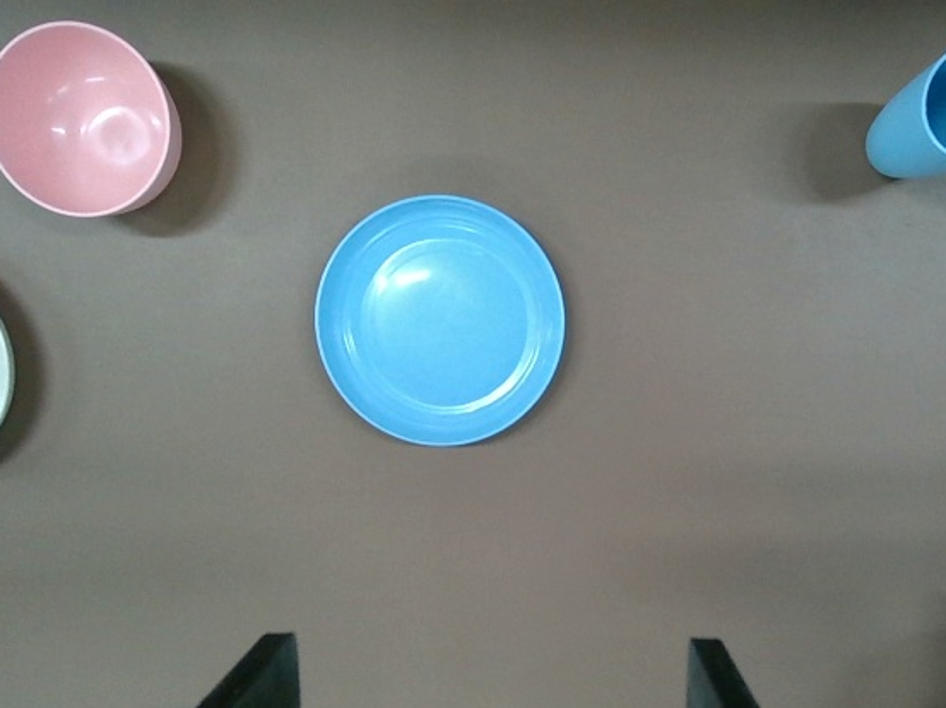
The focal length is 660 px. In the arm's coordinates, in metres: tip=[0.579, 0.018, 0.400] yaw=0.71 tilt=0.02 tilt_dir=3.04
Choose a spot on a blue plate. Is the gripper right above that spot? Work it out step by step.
Blue plate: at (438, 308)
Going straight down, the gripper lands at: (531, 434)
Error right in the picture ≈ -0.075 m
Error up in the picture ≈ 0.105 m
Picture right, in the arm's axes = (cos(yaw), sin(yaw)) = (cos(0.71), sin(0.71)) = (0.758, 0.652)
Picture up, in the arm's axes = (-sin(yaw), cos(yaw)) = (-0.652, 0.758)
Move = error right × picture right + error up × picture up = -0.075 × (0.758, 0.652) + 0.105 × (-0.652, 0.758) = (-0.125, 0.031) m
New position = tip + move = (0.579, 0.018) + (-0.125, 0.031) = (0.454, 0.049) m
Distance to move = √((-0.125)² + 0.031²) = 0.129 m
Lined up (within 0.02 m)? 0.129 ≥ 0.02, so no
